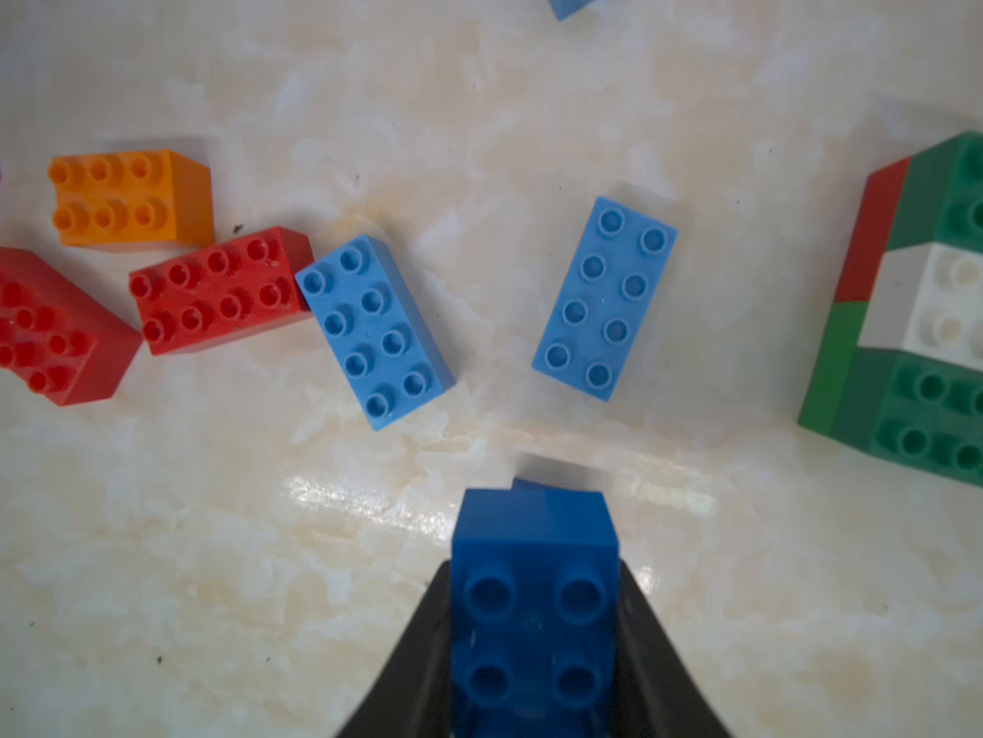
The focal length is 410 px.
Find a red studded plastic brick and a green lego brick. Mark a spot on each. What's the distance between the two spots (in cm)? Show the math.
Red studded plastic brick: pixel (222, 293), depth ≈ 16.1 cm
Green lego brick: pixel (980, 428), depth ≈ 13.0 cm
Difference in the image plane ≈ 26.6 cm
Depth difference = 16.1 − 13.0 = 3.1 cm
Straight-line distance = √(difference in the image plane² + depth difference²) = √(26.6² + 3.1²) = 26.8 cm
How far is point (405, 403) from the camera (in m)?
0.16
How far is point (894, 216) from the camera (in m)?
0.14
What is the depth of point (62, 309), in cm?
17.0
